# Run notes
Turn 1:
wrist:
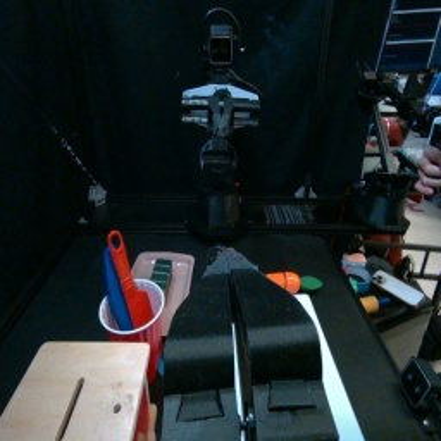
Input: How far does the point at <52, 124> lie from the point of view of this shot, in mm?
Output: 666 millimeters
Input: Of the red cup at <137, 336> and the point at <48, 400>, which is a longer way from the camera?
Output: The red cup at <137, 336>
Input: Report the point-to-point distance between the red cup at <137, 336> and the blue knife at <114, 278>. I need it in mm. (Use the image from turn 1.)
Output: 81 millimeters
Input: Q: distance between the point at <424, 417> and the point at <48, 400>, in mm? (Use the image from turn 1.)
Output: 482 millimeters
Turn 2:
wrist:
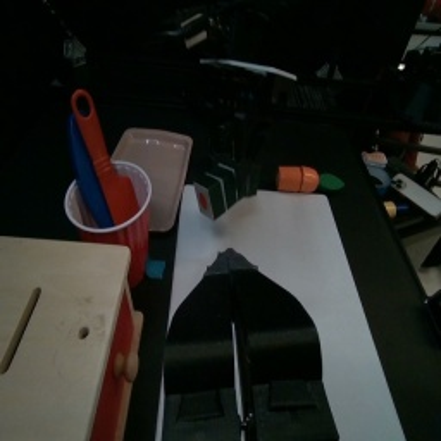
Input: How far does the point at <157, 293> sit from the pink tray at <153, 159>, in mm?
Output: 236 millimeters
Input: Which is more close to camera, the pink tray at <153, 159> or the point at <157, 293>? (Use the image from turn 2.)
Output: The point at <157, 293>
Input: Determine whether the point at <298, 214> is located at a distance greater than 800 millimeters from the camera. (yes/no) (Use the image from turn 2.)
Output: No
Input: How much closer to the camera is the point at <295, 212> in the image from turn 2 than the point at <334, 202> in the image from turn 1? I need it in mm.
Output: 456 millimeters
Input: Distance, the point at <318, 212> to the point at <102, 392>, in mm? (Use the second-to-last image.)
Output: 789 millimeters
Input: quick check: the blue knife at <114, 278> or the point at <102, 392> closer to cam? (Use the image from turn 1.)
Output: The point at <102, 392>
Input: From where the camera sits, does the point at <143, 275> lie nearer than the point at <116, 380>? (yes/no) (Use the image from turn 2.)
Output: No
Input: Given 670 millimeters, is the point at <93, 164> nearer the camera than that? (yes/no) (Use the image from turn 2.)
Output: Yes
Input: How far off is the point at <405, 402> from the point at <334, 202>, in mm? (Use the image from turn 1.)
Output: 583 millimeters
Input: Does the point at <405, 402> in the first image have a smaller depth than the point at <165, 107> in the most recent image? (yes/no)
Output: Yes
